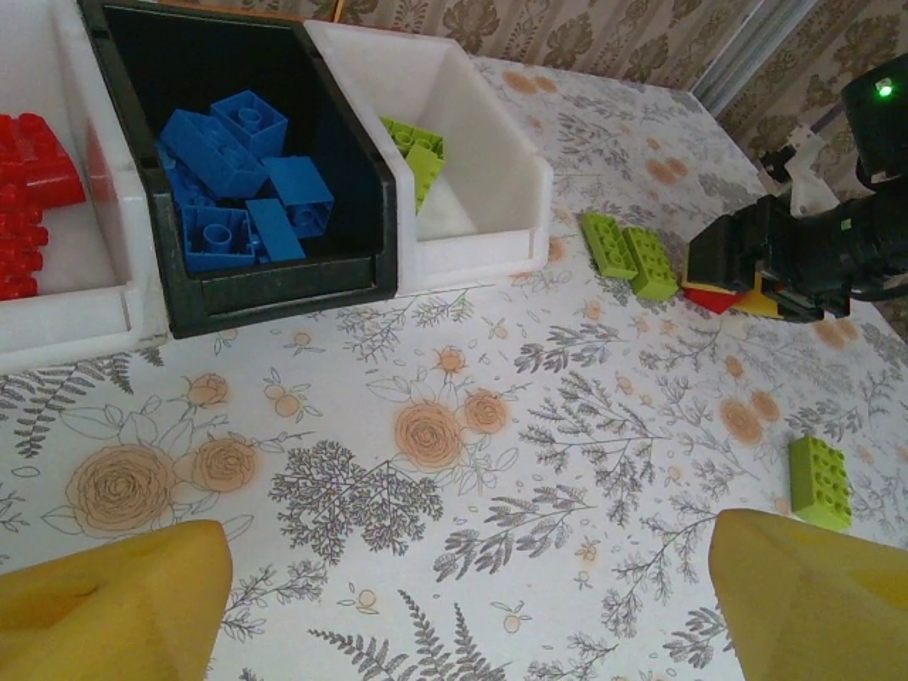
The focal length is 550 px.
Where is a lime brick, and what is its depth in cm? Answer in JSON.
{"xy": [654, 283], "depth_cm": 44.7}
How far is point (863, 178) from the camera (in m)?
0.359
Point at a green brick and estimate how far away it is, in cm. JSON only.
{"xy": [820, 497], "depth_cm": 37.9}
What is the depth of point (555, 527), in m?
0.308
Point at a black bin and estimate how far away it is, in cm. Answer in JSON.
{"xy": [168, 60], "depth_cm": 31.0}
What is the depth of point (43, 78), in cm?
28.7
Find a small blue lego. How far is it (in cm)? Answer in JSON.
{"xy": [253, 121], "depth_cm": 32.8}
